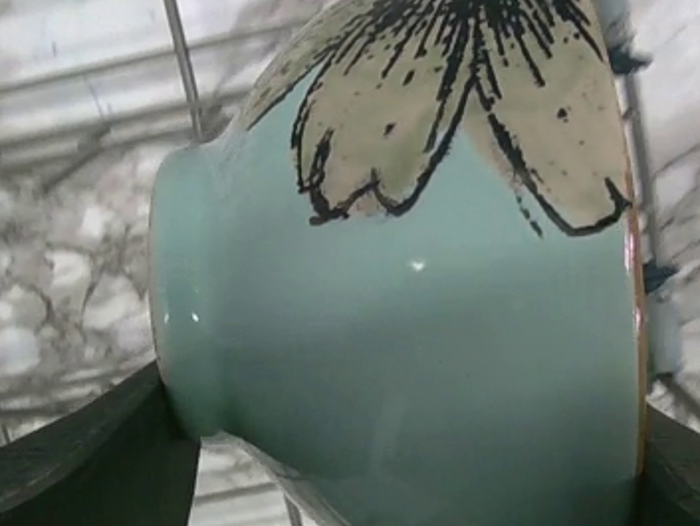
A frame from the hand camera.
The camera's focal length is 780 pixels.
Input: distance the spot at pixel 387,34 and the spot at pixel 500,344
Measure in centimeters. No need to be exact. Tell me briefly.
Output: Somewhere around 4 cm.
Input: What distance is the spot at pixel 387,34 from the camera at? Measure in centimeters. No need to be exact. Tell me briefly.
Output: Maybe 10 cm.
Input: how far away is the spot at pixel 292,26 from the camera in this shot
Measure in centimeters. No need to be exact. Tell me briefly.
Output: Looks like 33 cm.
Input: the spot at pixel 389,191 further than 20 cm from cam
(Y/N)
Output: N
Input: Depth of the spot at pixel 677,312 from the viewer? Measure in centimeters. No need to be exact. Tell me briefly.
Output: Around 32 cm.
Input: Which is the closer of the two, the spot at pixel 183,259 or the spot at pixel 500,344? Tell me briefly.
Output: That's the spot at pixel 500,344.
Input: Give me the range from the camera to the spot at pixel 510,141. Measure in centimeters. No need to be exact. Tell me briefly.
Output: That's 9 cm.
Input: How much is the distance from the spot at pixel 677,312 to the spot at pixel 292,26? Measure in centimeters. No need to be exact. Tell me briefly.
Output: roughly 20 cm
